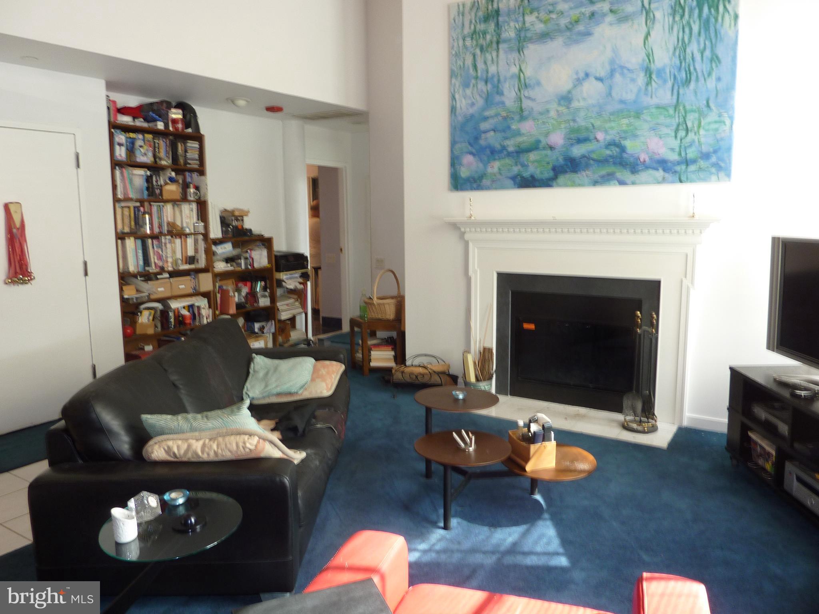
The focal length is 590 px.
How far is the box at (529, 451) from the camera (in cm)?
289.5
